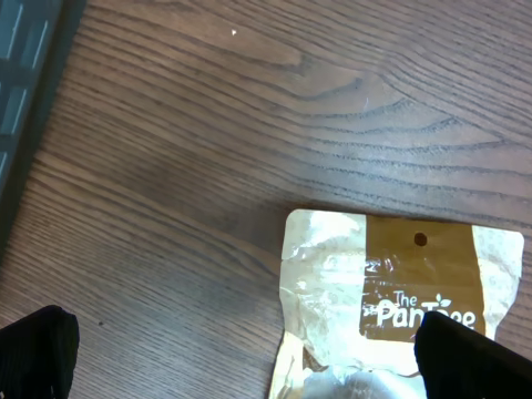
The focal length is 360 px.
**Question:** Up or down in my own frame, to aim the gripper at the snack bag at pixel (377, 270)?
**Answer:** down

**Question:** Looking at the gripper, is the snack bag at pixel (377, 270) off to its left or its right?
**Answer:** right

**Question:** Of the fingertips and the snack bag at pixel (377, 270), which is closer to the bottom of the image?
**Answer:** the fingertips

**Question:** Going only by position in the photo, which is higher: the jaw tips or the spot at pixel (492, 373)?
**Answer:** the jaw tips

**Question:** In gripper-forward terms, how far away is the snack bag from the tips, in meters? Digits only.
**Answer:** 0.085

